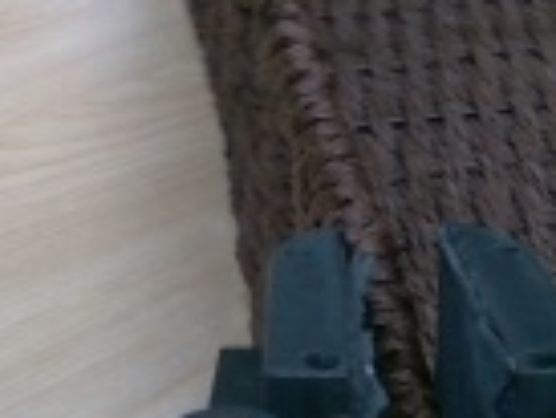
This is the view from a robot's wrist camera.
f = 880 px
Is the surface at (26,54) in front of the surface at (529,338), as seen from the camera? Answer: no
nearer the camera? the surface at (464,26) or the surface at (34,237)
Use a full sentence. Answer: Looking at the surface at (464,26) and the surface at (34,237), the camera sits closer to the surface at (34,237).
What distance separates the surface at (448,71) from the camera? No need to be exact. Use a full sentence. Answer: The camera is separated from the surface at (448,71) by 29 cm.
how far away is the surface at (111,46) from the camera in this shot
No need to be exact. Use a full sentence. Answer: Measured from the camera, the surface at (111,46) is 30 cm away.
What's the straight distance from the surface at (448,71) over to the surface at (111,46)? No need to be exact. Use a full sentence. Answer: distance from the surface at (448,71) to the surface at (111,46) is roughly 11 cm
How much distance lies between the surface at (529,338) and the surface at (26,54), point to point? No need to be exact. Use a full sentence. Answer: Taking depth into account, the surface at (529,338) and the surface at (26,54) are 25 cm apart.
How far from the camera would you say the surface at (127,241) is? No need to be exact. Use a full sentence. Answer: The surface at (127,241) is at a depth of 25 cm.
